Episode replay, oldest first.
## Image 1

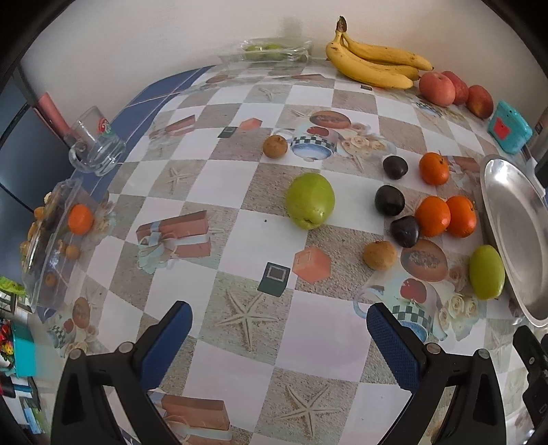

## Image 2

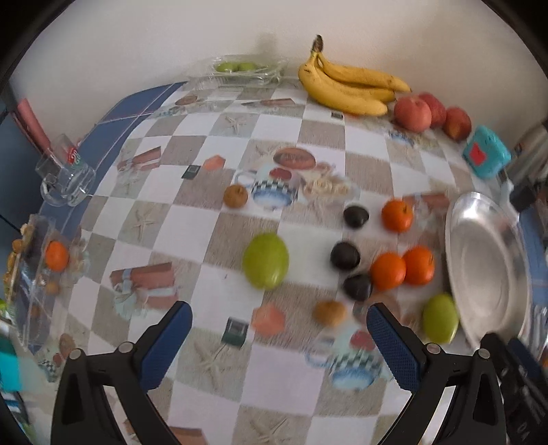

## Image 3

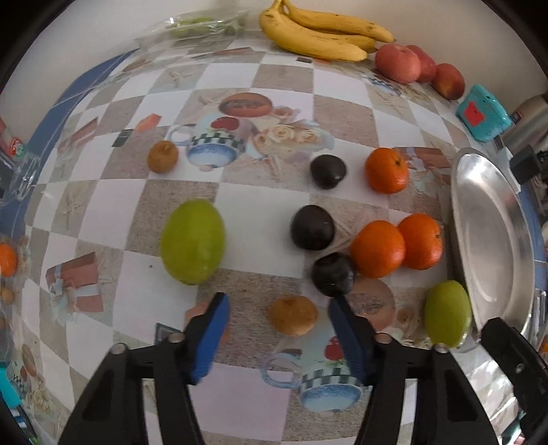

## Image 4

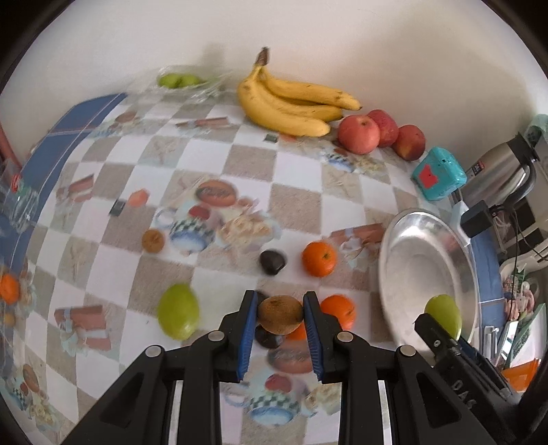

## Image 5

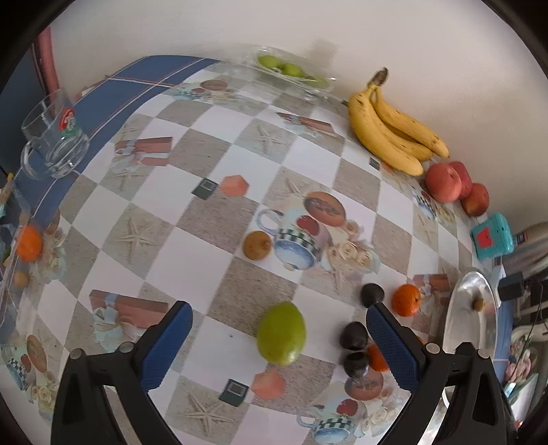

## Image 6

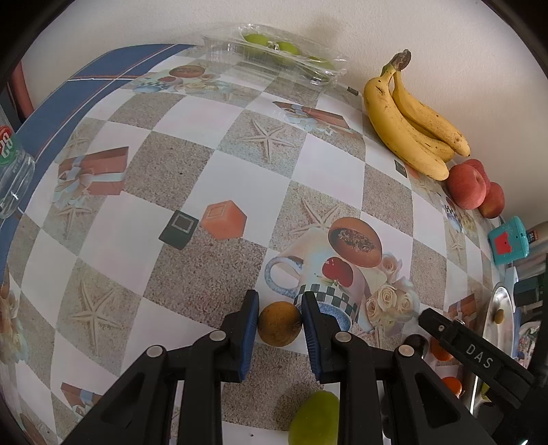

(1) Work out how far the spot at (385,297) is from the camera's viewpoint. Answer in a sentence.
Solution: The distance from the camera to the spot at (385,297) is 15.3 cm.
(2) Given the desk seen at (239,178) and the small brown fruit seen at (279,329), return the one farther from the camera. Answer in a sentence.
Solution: Out of the desk seen at (239,178) and the small brown fruit seen at (279,329), the one further from the camera is the desk.
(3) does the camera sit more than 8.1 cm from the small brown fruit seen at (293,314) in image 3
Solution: yes
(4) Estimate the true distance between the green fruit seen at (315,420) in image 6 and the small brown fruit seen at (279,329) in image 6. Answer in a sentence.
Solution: Between the green fruit seen at (315,420) in image 6 and the small brown fruit seen at (279,329) in image 6, the distance is 6.2 cm.
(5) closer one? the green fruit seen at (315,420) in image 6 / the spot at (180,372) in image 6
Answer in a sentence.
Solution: Of the green fruit seen at (315,420) in image 6 and the spot at (180,372) in image 6, nearest the camera position is the spot at (180,372) in image 6.
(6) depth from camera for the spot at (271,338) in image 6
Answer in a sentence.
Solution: The depth of the spot at (271,338) in image 6 is 10.5 cm.
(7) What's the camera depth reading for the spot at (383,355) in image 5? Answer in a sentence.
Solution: The distance from the camera to the spot at (383,355) in image 5 comes out to 8.2 cm.
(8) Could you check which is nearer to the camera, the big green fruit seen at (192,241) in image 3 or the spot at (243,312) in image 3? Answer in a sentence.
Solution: Of the big green fruit seen at (192,241) in image 3 and the spot at (243,312) in image 3, nearest the camera position is the big green fruit seen at (192,241) in image 3.
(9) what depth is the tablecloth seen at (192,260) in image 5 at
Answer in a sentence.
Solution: The distance from the camera to the tablecloth seen at (192,260) in image 5 is 18.3 cm.
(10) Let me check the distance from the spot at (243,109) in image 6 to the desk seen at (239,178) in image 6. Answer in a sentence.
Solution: Taking depth into account, the spot at (243,109) in image 6 and the desk seen at (239,178) in image 6 are 8.7 cm apart.
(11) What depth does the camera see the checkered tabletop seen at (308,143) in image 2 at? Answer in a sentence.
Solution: The distance from the camera to the checkered tabletop seen at (308,143) in image 2 is 26.4 cm.
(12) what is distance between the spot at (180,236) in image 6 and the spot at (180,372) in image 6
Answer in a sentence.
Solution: From the spot at (180,236) in image 6 to the spot at (180,372) in image 6 it is 9.1 cm.
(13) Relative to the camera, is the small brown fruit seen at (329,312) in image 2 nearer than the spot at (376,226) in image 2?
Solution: yes
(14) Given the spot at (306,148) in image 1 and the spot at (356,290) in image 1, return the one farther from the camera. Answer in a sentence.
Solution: Checking the spot at (306,148) in image 1 against the spot at (356,290) in image 1, the farther from the camera turns out to be the spot at (306,148) in image 1.
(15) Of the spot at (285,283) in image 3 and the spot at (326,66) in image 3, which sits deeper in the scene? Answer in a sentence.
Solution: Out of the spot at (285,283) in image 3 and the spot at (326,66) in image 3, the one further from the camera is the spot at (326,66) in image 3.
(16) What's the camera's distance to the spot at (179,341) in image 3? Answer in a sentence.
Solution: The estimated depth of the spot at (179,341) in image 3 from the camera is 7.0 cm.
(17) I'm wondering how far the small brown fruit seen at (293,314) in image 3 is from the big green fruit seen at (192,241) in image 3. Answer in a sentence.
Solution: A straight line from the big green fruit seen at (192,241) in image 3 to the small brown fruit seen at (293,314) in image 3 would be 6.5 cm long.
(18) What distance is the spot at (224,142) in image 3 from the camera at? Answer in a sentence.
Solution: The spot at (224,142) in image 3 has a depth from the camera of 15.8 cm.
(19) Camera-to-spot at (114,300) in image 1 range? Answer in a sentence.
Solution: Seen from the camera, the spot at (114,300) in image 1 lies at a depth of 17.4 cm.
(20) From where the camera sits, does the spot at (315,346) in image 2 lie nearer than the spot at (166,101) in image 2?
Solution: yes
